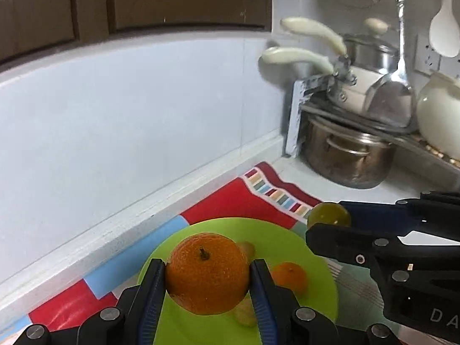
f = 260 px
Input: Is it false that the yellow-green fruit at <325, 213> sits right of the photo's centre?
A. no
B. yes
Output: A
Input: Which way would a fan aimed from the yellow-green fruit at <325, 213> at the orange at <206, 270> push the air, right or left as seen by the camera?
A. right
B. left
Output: B
